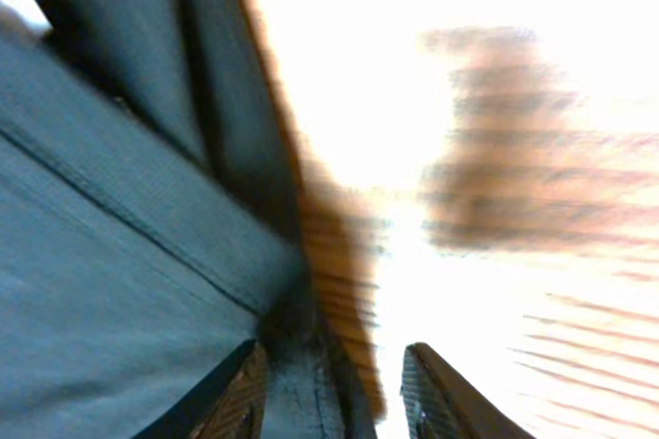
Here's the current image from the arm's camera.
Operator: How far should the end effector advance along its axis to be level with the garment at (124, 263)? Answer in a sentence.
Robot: Projected onto the approach axis, the distance from the fingertips to the garment comes to 2.1 inches.
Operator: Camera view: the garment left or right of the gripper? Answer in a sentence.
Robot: With respect to the fingers, the garment is located on the left.
